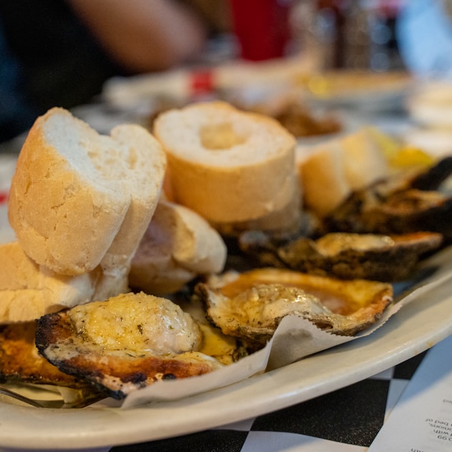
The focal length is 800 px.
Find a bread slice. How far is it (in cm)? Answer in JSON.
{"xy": [9, 286], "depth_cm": 34.1}
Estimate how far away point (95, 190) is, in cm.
31.5
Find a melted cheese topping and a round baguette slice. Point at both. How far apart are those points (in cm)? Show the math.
Melted cheese topping: pixel (137, 324), depth ≈ 30.8 cm
Round baguette slice: pixel (83, 192), depth ≈ 31.4 cm
Gap across the image ≈ 5.6 cm
Depth gap = 31.4 − 30.8 = 0.6 cm
Total distance = √(gap across the image² + depth gap²) = √(5.6² + 0.6²) = 5.6 cm
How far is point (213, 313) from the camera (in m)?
0.328
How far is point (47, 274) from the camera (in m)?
0.332
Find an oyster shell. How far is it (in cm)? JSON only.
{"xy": [343, 254], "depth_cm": 36.2}
